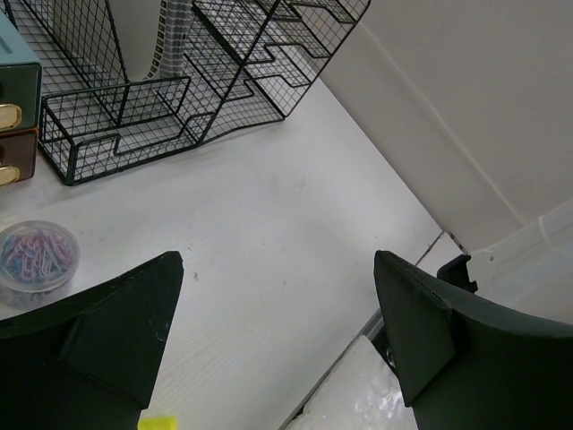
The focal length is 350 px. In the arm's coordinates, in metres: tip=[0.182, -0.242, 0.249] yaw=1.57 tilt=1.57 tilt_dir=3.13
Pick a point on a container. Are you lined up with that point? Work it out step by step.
Container: at (38, 250)
Going straight down, the gripper lands at: (140, 383)
Gap right in the image ≈ -0.111 m
Gap up in the image ≈ 0.076 m
Image right, in the arm's axes = (cos(yaw), sin(yaw)) = (cos(1.57), sin(1.57)) = (0.001, 1.000)
Image up, in the arm's axes = (-sin(yaw), cos(yaw)) = (-1.000, 0.001)
Move = gap right * image right + gap up * image up = -0.111 * (0.001, 1.000) + 0.076 * (-1.000, 0.001) = (-0.076, -0.111) m
Goal = tip + move = (0.182, -0.242) + (-0.076, -0.111) = (0.106, -0.353) m
Distance to move = sqrt((-0.076)^2 + (-0.111)^2) = 0.135 m
Lined up (within 0.02 m)? 0.135 >= 0.02, so no
